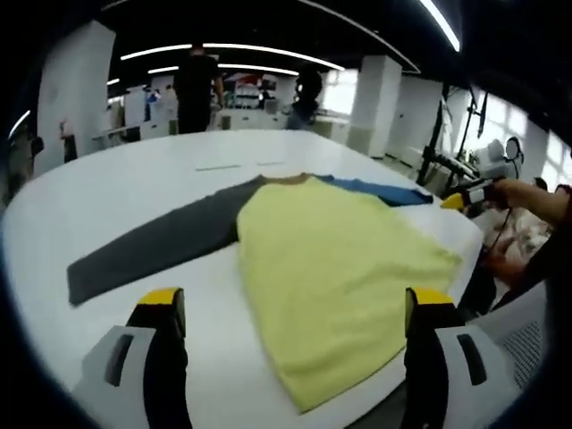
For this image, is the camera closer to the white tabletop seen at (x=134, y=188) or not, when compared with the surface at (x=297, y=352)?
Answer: no
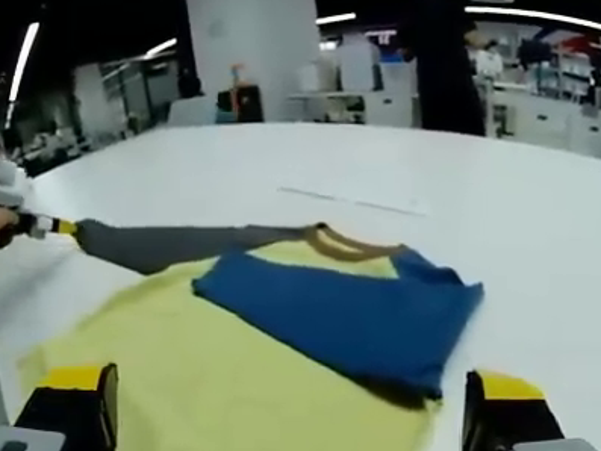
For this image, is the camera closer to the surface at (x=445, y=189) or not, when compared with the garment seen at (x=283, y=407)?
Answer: no
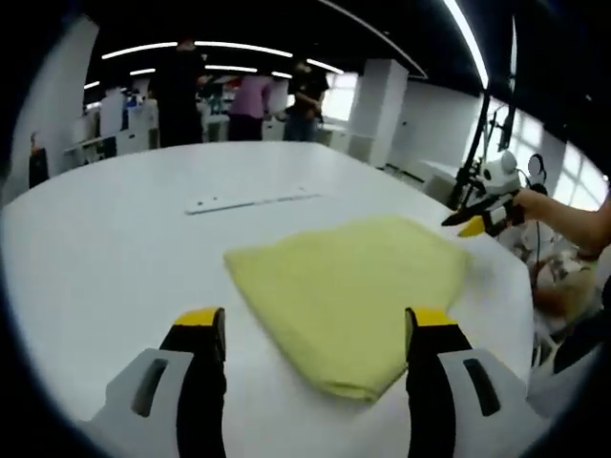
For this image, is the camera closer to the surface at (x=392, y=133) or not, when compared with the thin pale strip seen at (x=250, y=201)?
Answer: no
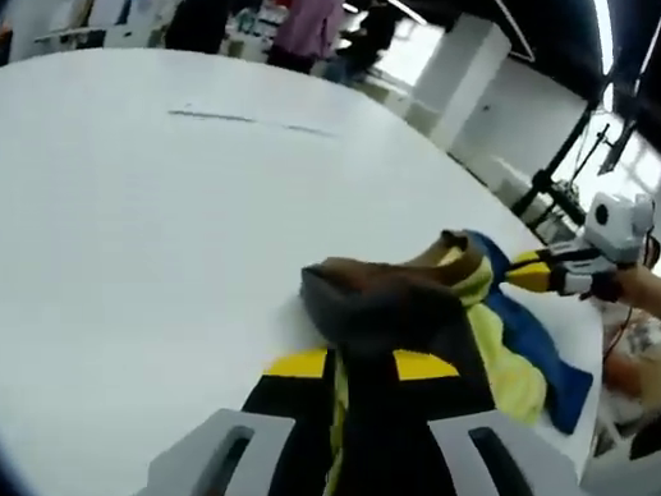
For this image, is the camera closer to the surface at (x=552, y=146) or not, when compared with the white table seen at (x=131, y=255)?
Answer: no
